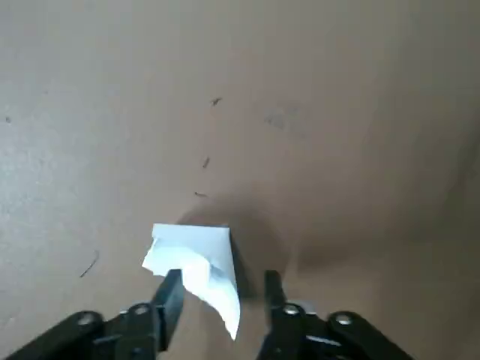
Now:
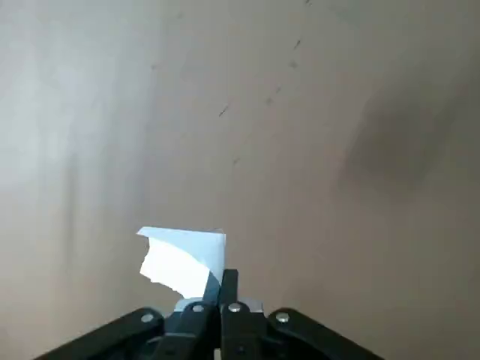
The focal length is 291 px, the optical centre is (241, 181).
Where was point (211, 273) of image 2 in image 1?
on the gripper
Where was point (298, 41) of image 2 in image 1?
[207, 159]
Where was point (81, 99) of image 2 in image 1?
out of view
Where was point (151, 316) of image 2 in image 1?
on the gripper
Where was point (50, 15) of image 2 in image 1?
out of view
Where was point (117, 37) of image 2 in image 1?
out of view
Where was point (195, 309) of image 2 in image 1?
on the gripper
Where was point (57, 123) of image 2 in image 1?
out of view
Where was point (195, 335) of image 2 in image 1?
on the gripper
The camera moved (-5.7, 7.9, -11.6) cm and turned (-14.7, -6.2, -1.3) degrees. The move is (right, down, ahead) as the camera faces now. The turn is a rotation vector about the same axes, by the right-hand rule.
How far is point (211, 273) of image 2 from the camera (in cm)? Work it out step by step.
Match in image 1: it moves with the camera, so can't triangulate
Estimated depth ≈ 14.0 cm
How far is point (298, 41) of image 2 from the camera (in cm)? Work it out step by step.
Match in image 1: (207, 159)
Lens distortion: small
Corrected for the turn = (207, 159) rotated by (14.7, 6.2, 1.3) degrees = (239, 81)
Shift in x = 239 - 298 = -59 px
Pixels from centre = 239 - 241 = -2 px
Depth = (focal length * move right - pixels from centre * move ahead) / shift = (291 * (-5.7) - (-2) * (-11.6)) / (-59) = (-1658.7 - 23.2) / (-59) = -1681.9 / (-59) = 28.5 cm
